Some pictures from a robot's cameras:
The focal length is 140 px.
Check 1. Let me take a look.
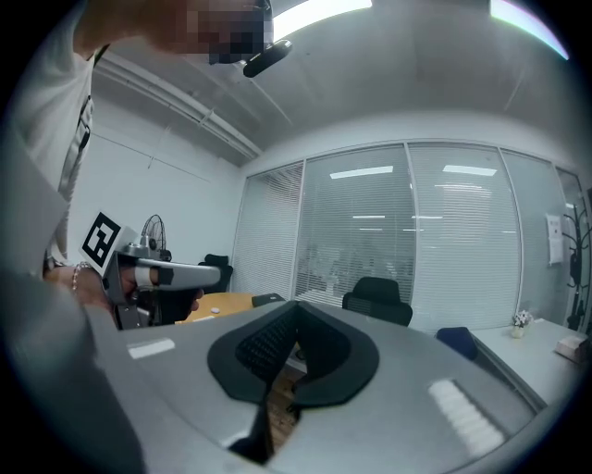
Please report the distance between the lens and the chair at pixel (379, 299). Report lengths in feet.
Approx. 2.9 feet.

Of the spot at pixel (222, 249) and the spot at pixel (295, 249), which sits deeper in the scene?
The spot at pixel (222, 249).

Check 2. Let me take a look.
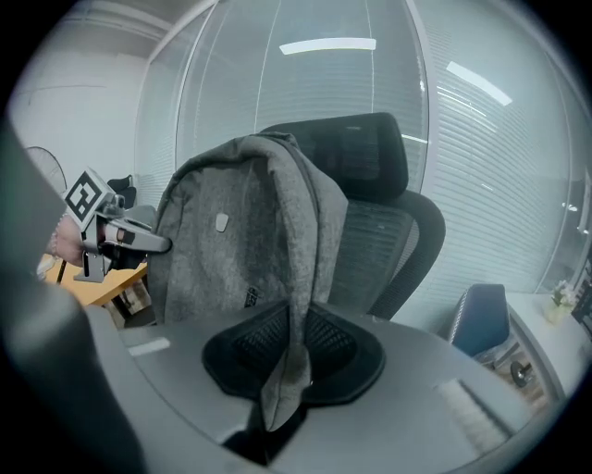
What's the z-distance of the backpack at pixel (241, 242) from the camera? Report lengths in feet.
Approx. 0.5 feet.

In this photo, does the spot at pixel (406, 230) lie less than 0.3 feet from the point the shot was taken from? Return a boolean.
False

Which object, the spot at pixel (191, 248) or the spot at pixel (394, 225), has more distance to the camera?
The spot at pixel (394, 225).

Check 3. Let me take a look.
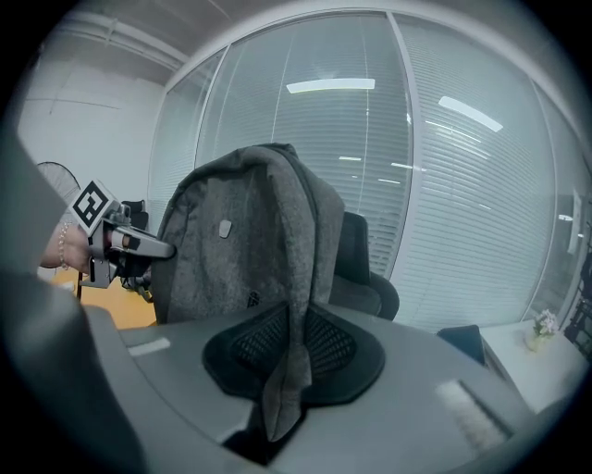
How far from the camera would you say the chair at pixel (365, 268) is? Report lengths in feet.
Approx. 1.0 feet.

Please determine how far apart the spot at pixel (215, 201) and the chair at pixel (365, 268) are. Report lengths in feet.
Approx. 1.1 feet.

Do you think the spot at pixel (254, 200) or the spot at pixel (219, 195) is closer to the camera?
The spot at pixel (254, 200).

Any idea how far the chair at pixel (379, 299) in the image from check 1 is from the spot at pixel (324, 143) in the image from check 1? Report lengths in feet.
Approx. 5.7 feet.

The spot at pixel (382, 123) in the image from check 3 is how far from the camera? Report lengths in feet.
Approx. 1.2 feet.

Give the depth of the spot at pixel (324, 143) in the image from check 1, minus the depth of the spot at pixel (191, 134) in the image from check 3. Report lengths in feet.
2.7 feet.

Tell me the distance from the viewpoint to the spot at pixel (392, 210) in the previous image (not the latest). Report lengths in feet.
Approx. 0.8 feet.

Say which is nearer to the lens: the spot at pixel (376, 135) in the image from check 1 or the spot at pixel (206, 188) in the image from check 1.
The spot at pixel (376, 135) in the image from check 1.

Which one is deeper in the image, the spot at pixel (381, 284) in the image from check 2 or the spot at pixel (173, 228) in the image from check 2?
The spot at pixel (381, 284) in the image from check 2.

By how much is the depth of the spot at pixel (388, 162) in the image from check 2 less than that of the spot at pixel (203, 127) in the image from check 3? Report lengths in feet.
1.5 feet.

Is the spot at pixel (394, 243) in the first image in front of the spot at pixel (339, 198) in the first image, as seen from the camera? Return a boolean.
True

